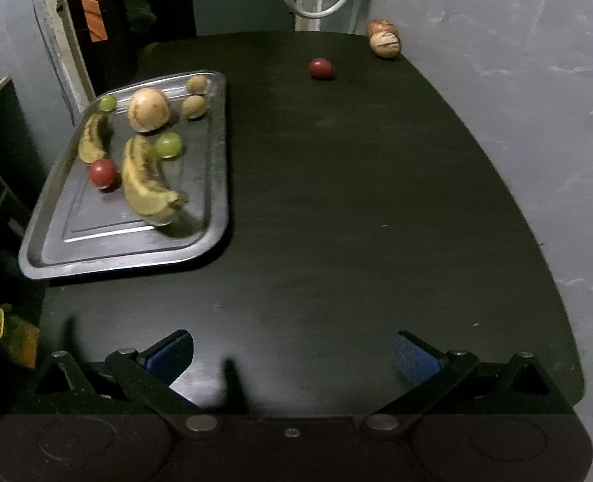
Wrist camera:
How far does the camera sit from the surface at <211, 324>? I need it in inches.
7.9

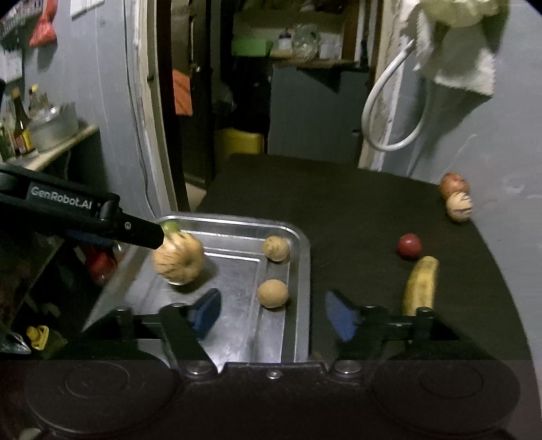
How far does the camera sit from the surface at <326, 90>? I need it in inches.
36.4

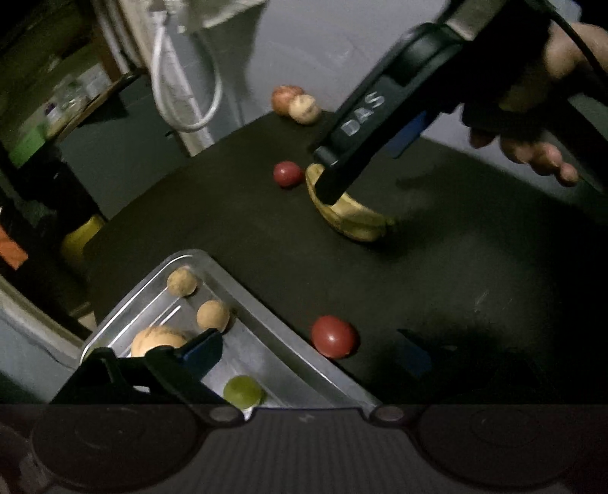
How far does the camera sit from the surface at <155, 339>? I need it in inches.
7.2

